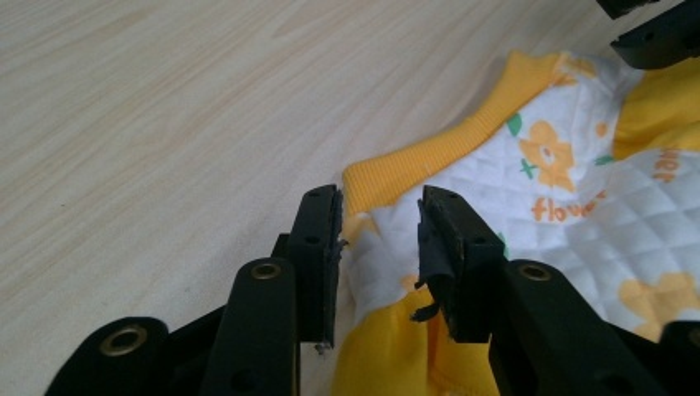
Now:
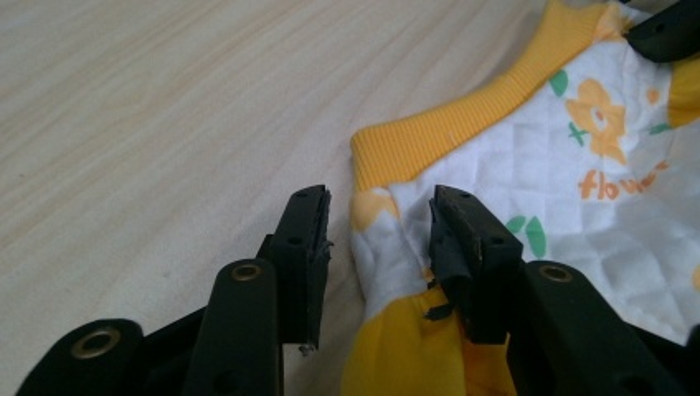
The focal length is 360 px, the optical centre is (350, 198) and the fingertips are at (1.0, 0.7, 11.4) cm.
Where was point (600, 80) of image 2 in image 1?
[549, 121]
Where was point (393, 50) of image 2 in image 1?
[380, 92]
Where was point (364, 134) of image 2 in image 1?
[353, 167]
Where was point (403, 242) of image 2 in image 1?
[384, 255]
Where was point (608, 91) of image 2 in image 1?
[556, 131]
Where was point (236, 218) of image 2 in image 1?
[246, 241]
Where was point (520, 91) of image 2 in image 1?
[484, 130]
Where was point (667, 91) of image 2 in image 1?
[614, 126]
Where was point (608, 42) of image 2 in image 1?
[560, 86]
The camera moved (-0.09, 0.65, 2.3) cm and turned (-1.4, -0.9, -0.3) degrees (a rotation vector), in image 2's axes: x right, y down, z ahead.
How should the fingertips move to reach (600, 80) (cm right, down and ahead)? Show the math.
In image 1: (549, 121)
Lens distortion: small
Corrected for the turn = (549, 121) rotated by (1.4, 0.9, 0.3) degrees = (558, 112)
Shift in x = 558 − 600 = -42 px
Pixels from centre = 558 − 350 = 208 px
Depth = (focal length × move right − pixels from centre × move ahead) / shift = (360 × (-0.09) − 208 × 2.3) / (-42) = (-32.4 − 478.4) / (-42) = -510.8 / (-42) = 12.2 cm
Right of the camera = (x − centre x) × depth / focal length = (600 − 350) × 12.2 / 360 = 8.5 cm
Down from the camera = (y − centre y) × depth / focal length = (80 − 198) × 12.2 / 360 = -4.0 cm
Offset = (right, down, depth) − fingertips = (8.5, -4.0, 12.2) − (1.0, 0.7, 11.4) = (7.5, -4.7, 0.8) cm
Is that point where the fingertips would close? no
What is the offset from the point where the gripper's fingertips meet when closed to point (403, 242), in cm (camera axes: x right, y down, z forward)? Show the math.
In image 1: (384, 255)
Lens distortion: small, but the point shifts too little to triangulate reliably
Estimated depth ≈ 8.7 cm
Right of the camera = (x − centre x) × depth / focal length = (403 − 350) × 8.7 / 360 = 1.3 cm
Down from the camera = (y − centre y) × depth / focal length = (242 − 198) × 8.7 / 360 = 1.1 cm
Offset = (right, down, depth) − fingertips = (1.3, 1.1, 8.7) − (1.0, 0.7, 11.4) = (0.3, 0.4, -2.7) cm
Is that point where the fingertips would close? maybe
